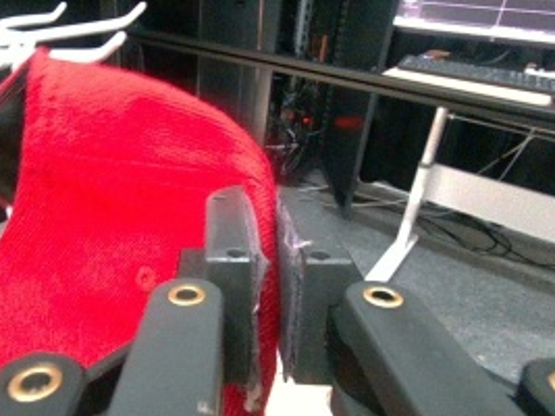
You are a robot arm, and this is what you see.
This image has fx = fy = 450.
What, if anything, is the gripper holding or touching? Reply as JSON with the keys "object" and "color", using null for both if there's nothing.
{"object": "knitted fabric item", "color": "red"}

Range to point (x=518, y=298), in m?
1.74

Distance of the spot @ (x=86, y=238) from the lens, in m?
0.13

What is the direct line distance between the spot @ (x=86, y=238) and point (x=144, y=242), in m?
0.02

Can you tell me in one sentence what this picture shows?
A dark two-fingered gripper is at the edge of a piece of red knitted fabric near some white prongs, with a desk holding a keyboard and screen, cables and dark equipment in the background.

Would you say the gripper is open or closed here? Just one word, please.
Closed

